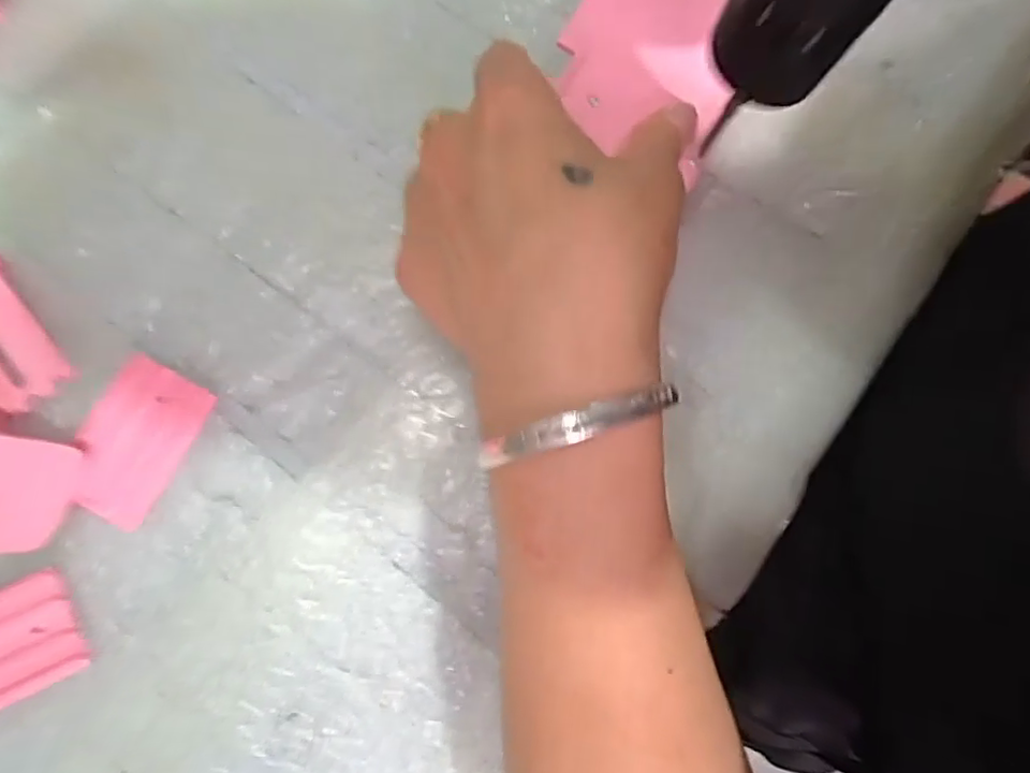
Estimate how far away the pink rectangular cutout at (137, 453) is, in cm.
22.9
